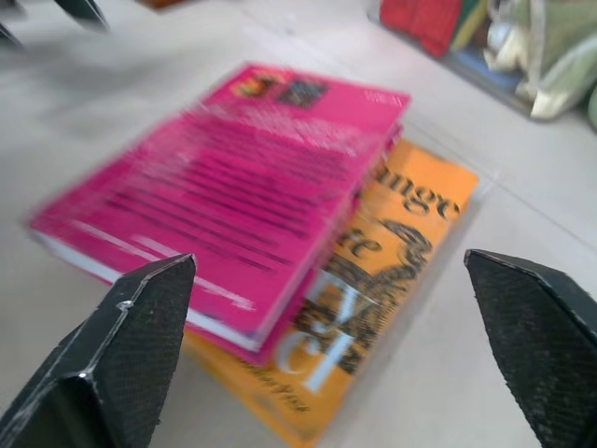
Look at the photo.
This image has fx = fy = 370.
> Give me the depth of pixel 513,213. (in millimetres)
Close to 288 millimetres.
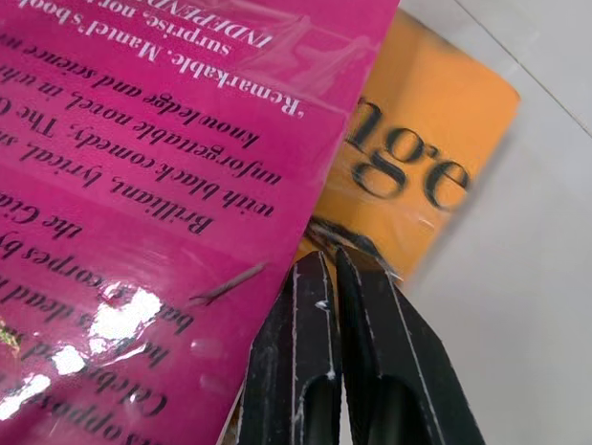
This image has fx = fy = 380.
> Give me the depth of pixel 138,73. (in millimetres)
Close to 99 millimetres.
